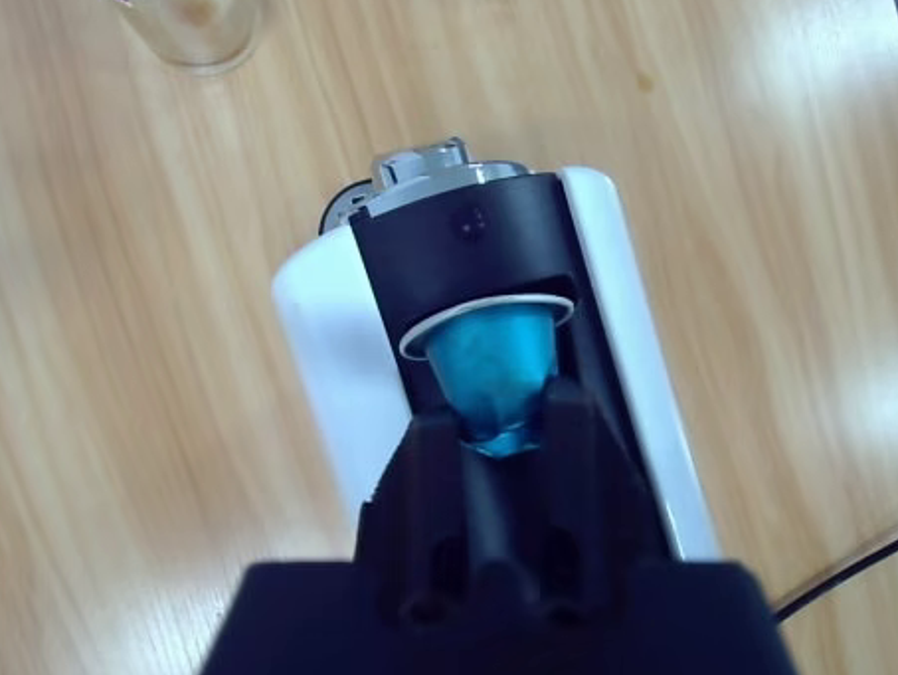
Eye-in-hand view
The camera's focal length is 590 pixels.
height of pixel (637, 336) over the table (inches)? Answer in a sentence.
Its height is 8.2 in.
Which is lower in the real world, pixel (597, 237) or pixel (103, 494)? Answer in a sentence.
Pixel (103, 494) is lower.
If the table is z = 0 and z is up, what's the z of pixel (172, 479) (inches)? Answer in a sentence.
It's 0.0 in up.
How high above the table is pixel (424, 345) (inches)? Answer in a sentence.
It's 8.4 in up.
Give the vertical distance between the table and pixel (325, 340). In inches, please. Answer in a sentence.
Its height is 8.0 in.
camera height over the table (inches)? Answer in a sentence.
The camera is at 13.7 in.
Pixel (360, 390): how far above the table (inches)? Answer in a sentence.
Its height is 8.1 in.
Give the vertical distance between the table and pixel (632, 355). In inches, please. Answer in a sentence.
It's 8.3 in up.
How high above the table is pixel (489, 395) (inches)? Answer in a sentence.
It's 9.1 in up.
